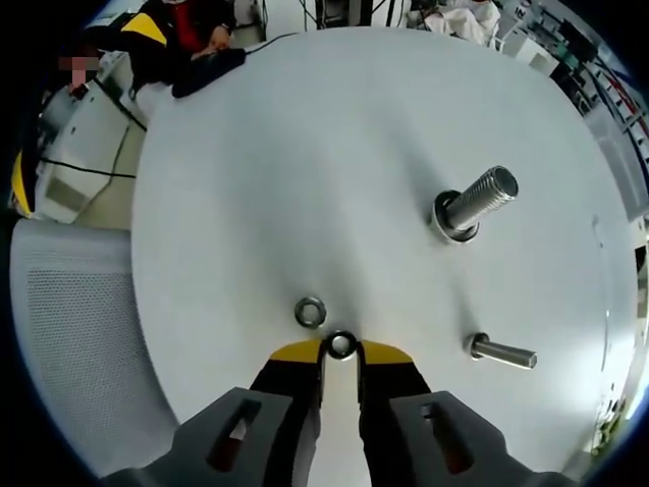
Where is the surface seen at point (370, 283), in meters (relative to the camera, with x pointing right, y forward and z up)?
(0.029, 0.132, -0.025)

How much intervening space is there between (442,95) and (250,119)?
8.18 inches

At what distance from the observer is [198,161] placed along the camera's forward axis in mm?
165

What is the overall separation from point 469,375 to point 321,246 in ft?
0.484

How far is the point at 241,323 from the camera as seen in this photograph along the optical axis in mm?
131

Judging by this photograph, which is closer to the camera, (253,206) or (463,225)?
(463,225)

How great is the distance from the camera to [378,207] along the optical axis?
0.473 ft

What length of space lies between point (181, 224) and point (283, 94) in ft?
0.515

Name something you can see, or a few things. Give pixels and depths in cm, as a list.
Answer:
- loose washer (310,313): 13.0 cm
- white counter (304,151): 15.8 cm
- large bolt (476,201): 8.9 cm
- small bolt (502,352): 8.2 cm
- pinched washer (341,345): 12.3 cm

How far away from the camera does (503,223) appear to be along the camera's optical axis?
13.6 centimetres

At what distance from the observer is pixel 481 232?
0.444 feet

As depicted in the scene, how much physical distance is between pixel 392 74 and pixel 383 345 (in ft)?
0.865

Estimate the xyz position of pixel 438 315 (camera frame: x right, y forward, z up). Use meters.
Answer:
(0.076, 0.124, -0.048)

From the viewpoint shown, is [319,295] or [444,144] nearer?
[319,295]

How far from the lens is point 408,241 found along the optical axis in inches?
5.40

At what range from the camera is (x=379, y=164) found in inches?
5.99

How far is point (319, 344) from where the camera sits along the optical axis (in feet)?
0.323

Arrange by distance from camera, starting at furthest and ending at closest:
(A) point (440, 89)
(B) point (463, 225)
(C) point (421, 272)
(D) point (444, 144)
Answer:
(A) point (440, 89) > (D) point (444, 144) > (C) point (421, 272) > (B) point (463, 225)
